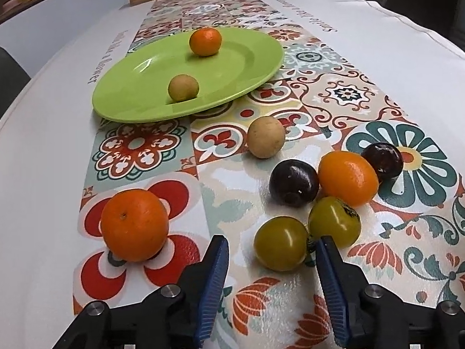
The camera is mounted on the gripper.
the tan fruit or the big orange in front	The big orange
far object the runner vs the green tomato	The runner
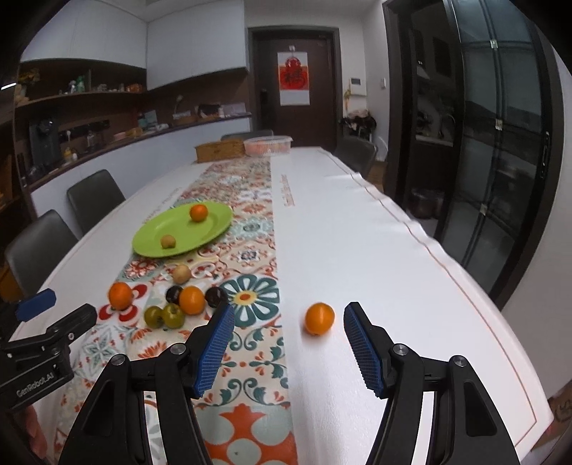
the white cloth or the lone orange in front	The lone orange
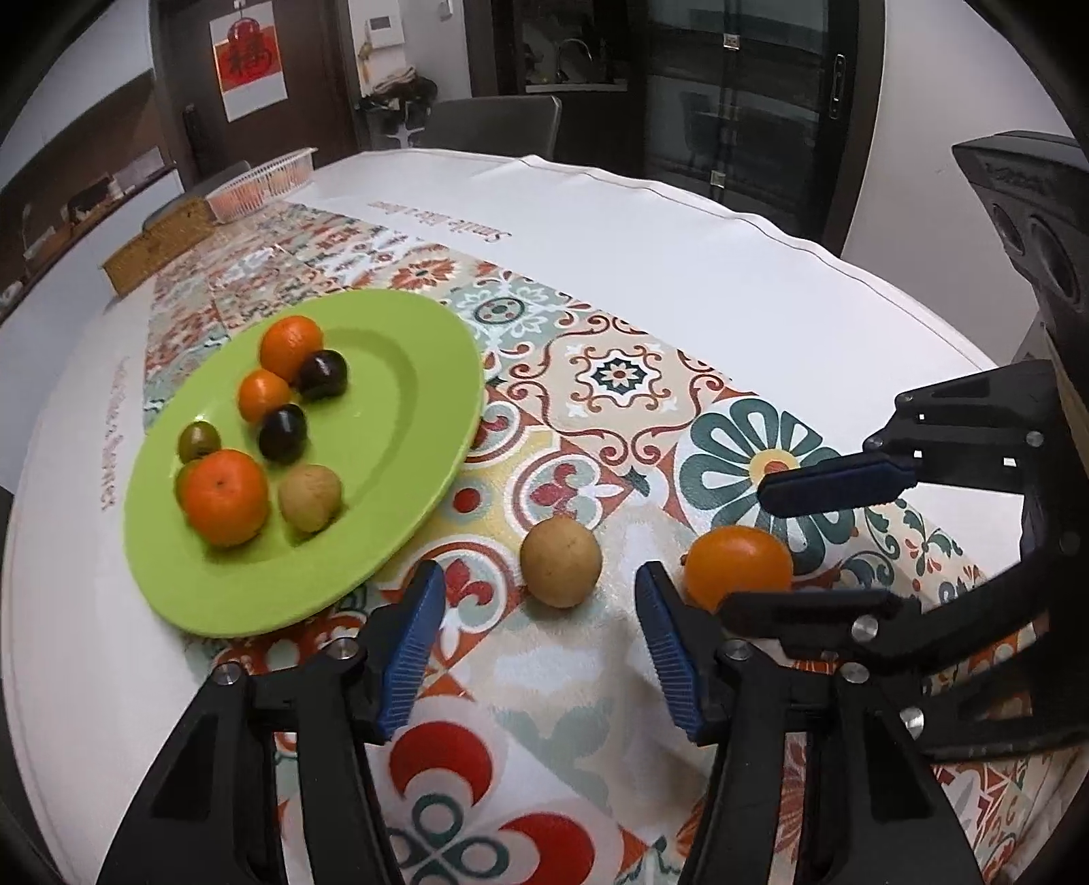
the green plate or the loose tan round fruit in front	The loose tan round fruit
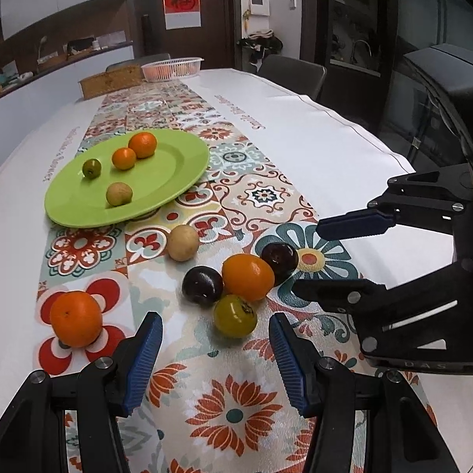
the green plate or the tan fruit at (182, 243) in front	The tan fruit
